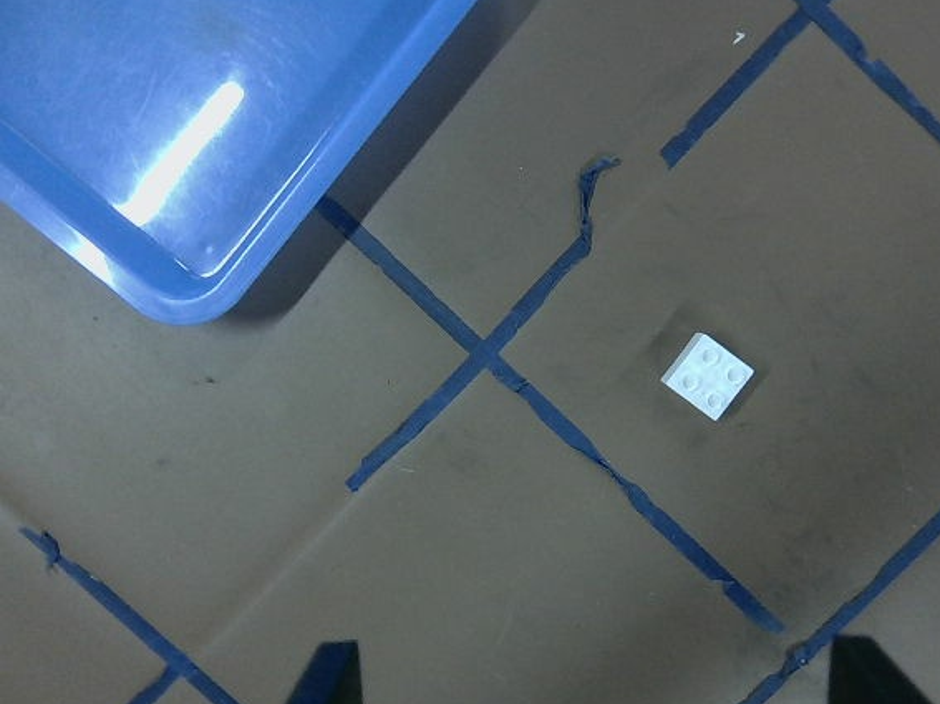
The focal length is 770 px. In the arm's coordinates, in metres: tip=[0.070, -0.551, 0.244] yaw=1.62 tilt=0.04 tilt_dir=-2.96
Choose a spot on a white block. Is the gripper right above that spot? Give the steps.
White block: at (708, 375)
Spot straight below the gripper: (561, 464)
Offset right in the image ≈ 0.072 m
Offset up in the image ≈ 0.047 m
Image right, in the arm's axes = (cos(yaw), sin(yaw)) = (cos(1.62), sin(1.62)) = (-0.049, 0.999)
Image up, in the arm's axes = (-sin(yaw), cos(yaw)) = (-0.999, -0.049)
Move = offset right × image right + offset up × image up = 0.072 × (-0.049, 0.999) + 0.047 × (-0.999, -0.049) = (-0.050, 0.070) m
Goal = tip + move = (0.070, -0.551) + (-0.050, 0.070) = (0.020, -0.481) m
Distance to move = √((-0.050)² + 0.070²) = 0.086 m
Lined up (within 0.02 m)? 0.086 ≥ 0.02, so no
